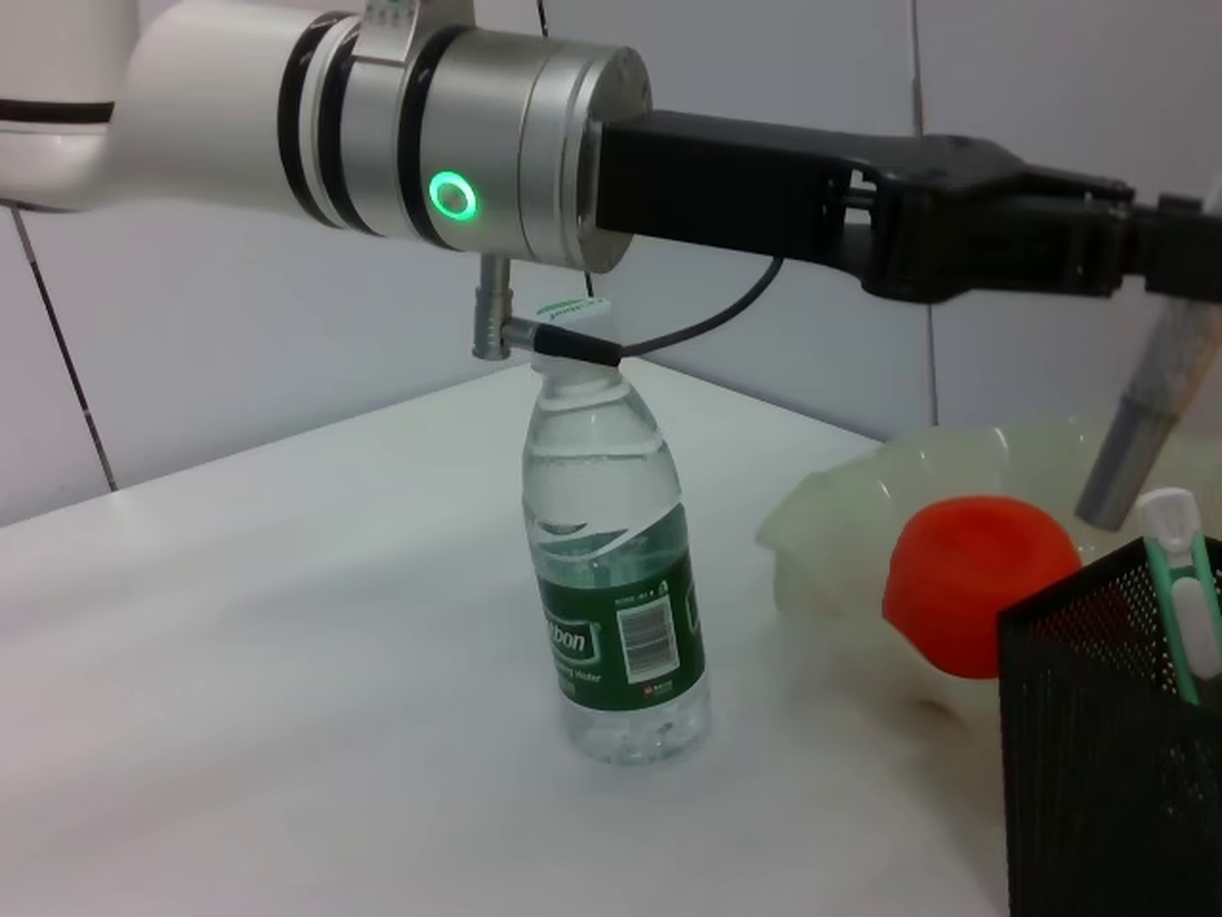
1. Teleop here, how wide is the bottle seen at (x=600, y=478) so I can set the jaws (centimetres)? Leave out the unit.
5.7
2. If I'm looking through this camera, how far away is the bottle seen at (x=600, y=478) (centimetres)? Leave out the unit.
40.9
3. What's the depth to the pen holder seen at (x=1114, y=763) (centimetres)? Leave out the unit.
28.9
